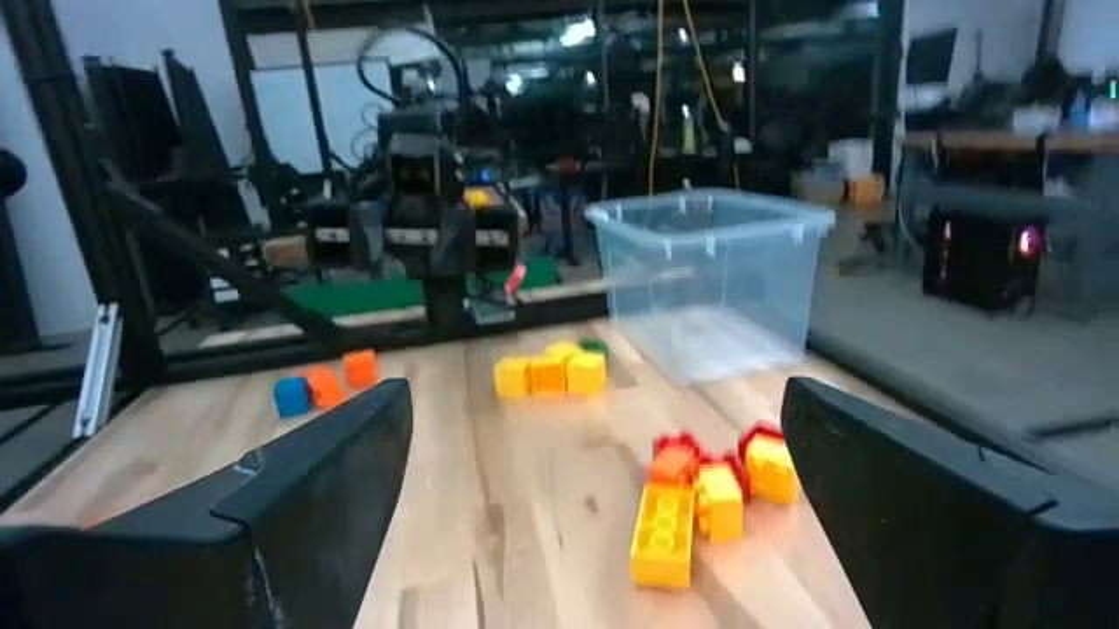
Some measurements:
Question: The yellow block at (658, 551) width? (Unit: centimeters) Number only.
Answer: 3.2

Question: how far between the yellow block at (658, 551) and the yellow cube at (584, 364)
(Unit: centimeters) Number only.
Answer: 24.7

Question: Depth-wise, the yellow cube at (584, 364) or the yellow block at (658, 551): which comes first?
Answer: yellow block

